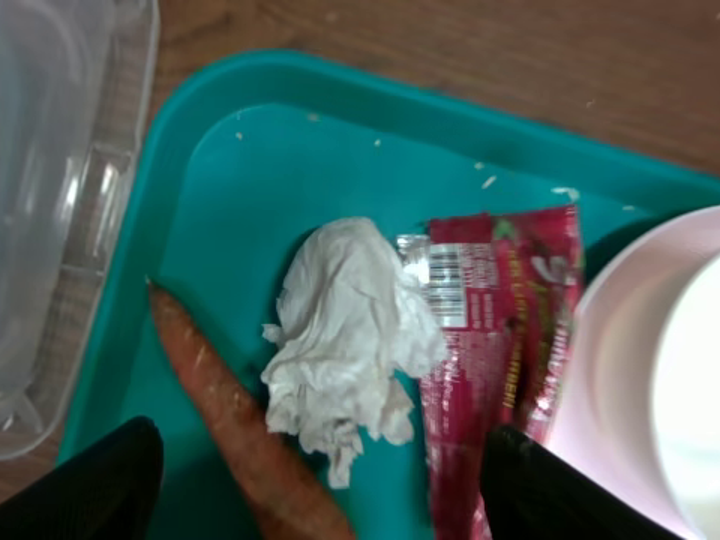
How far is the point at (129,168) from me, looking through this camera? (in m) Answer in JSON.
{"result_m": 0.177}

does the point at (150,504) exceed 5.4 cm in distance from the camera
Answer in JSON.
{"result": true}

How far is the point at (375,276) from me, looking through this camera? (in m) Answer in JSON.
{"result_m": 0.159}

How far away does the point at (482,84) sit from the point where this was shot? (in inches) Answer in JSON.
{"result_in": 8.4}

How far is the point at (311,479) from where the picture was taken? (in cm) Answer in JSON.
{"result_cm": 16.9}

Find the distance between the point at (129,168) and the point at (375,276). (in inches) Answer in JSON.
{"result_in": 4.0}

